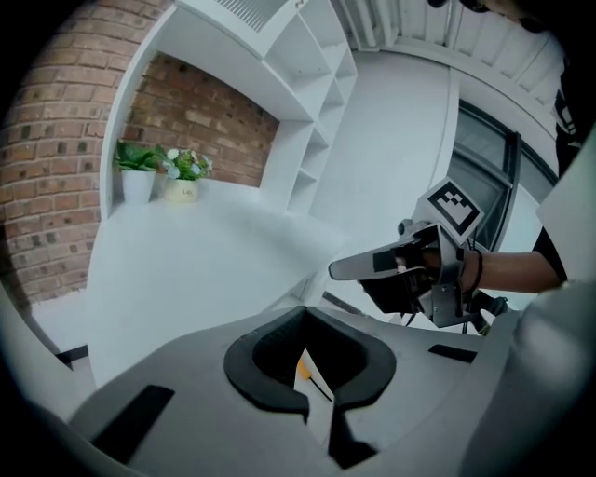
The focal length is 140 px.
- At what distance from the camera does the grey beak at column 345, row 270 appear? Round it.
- It's roughly 15 cm from the lens.
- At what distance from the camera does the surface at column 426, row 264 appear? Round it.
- It's roughly 11 cm from the lens.
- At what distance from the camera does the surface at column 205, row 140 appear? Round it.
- It's roughly 48 cm from the lens.
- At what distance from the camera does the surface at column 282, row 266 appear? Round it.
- It's roughly 27 cm from the lens.
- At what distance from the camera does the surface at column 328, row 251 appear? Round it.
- It's roughly 44 cm from the lens.
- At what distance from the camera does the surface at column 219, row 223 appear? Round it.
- It's roughly 35 cm from the lens.
